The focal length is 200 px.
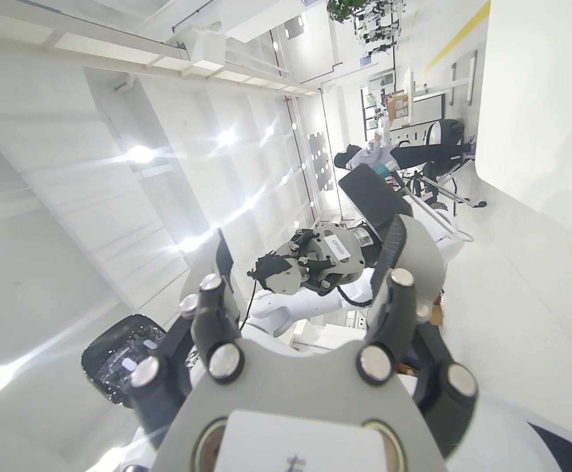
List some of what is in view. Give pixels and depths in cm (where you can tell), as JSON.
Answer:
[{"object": "brown cardboard box", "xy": [398, 107], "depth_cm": 246.1}, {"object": "green plant", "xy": [346, 8]}, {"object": "black chair", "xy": [443, 131], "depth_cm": 232.8}]

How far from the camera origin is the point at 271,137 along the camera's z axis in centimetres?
613.3

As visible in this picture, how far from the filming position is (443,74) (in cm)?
281.2

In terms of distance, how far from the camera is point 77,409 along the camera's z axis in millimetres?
2835

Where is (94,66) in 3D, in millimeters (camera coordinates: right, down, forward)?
(-3542, -2624, 3375)

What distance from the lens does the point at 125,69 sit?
3639mm

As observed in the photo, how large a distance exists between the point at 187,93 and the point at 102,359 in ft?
17.404

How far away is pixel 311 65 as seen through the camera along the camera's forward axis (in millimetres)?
6147

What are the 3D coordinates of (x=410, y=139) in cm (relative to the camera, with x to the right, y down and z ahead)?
(174.9, -131.3, 322.1)

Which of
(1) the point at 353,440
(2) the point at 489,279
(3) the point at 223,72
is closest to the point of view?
(1) the point at 353,440

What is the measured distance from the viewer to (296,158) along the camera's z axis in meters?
7.055

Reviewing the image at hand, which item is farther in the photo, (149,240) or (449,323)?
(149,240)

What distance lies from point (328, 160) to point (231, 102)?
3.598 meters

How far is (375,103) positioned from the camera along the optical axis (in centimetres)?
611.9

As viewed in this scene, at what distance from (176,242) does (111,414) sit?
287.5 centimetres

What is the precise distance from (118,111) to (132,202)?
177.8 cm

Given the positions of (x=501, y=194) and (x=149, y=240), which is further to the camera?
(x=149, y=240)

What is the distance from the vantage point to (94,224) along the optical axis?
3.514 meters
